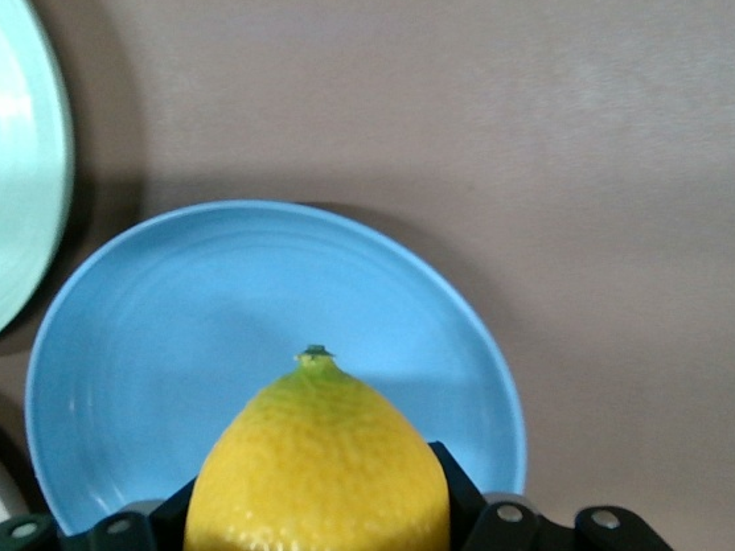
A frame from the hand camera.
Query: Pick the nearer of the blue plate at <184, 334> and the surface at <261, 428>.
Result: the surface at <261, 428>
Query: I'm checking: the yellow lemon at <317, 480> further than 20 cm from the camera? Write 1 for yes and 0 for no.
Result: 0
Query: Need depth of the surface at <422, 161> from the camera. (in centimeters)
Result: approximately 19.1 cm
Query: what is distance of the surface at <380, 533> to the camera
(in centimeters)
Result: approximately 9.7 cm
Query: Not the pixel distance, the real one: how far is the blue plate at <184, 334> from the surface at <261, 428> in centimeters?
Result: approximately 11.4 cm
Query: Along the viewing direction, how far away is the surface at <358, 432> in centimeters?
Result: approximately 11.0 cm
